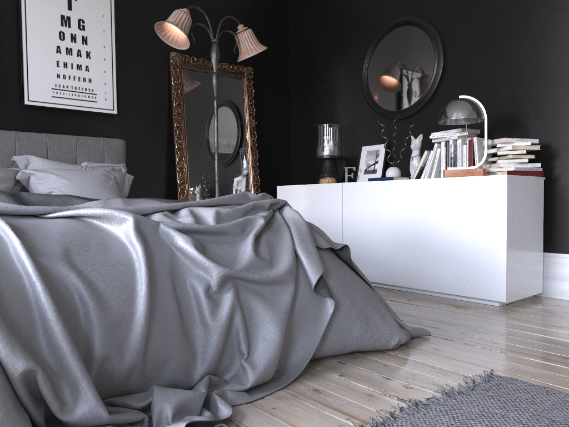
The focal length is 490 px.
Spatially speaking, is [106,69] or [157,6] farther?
[157,6]

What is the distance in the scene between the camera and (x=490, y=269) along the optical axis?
3314 mm

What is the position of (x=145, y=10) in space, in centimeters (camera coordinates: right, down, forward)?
(-131, -201, 466)

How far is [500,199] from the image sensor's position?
3241 millimetres

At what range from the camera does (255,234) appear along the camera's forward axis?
2144 millimetres

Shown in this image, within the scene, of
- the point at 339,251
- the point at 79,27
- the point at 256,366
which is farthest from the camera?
the point at 79,27

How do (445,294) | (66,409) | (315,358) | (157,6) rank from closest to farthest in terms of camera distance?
(66,409) < (315,358) < (445,294) < (157,6)

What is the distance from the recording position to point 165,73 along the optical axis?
481 centimetres

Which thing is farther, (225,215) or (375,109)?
(375,109)

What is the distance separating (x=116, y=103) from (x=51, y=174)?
115 centimetres

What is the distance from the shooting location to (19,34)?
3.95 m

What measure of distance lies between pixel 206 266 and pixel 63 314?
1.76 feet

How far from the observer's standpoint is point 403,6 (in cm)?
456

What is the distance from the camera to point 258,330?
1.97 metres

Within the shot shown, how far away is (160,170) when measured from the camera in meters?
4.80

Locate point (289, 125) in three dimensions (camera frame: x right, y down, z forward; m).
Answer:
(0.06, -1.16, 5.82)

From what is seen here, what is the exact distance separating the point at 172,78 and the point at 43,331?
375 cm

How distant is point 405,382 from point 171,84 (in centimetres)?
381

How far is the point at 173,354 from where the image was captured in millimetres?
1757

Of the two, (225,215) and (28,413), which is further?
(225,215)

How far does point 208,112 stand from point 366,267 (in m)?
2.29

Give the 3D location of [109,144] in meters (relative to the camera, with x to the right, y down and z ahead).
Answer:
(-1.53, -0.69, 4.32)

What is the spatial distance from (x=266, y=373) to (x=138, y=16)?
3.94 metres
